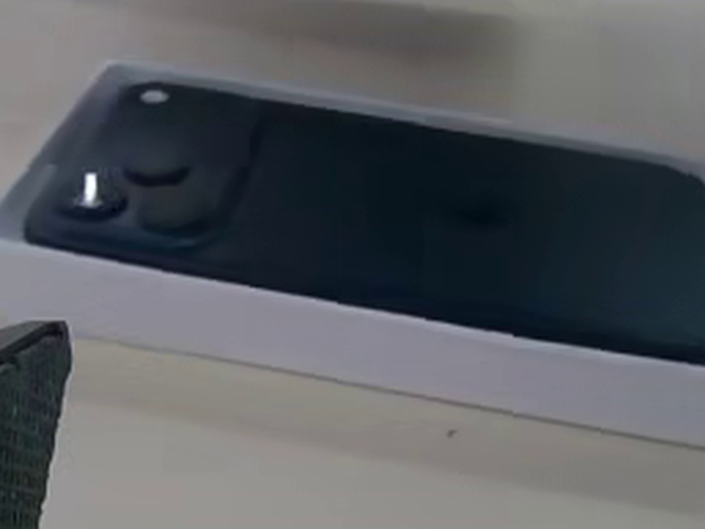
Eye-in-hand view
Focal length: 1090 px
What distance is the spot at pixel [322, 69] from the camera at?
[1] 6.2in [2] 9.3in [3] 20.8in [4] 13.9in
4
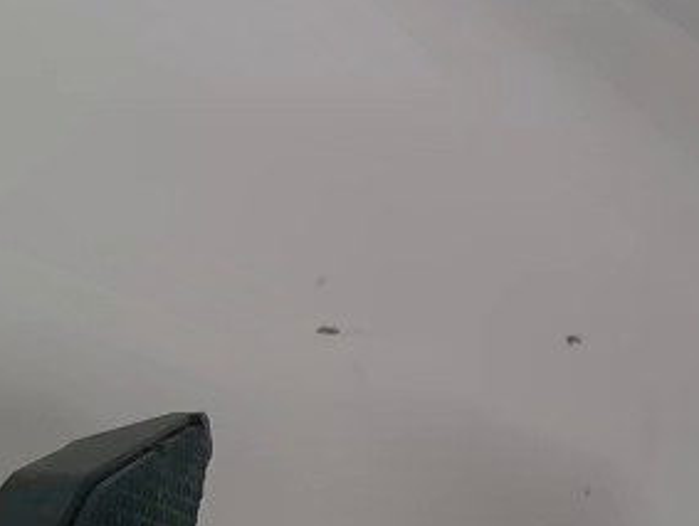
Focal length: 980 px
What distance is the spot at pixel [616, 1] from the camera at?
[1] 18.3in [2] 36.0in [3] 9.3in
3
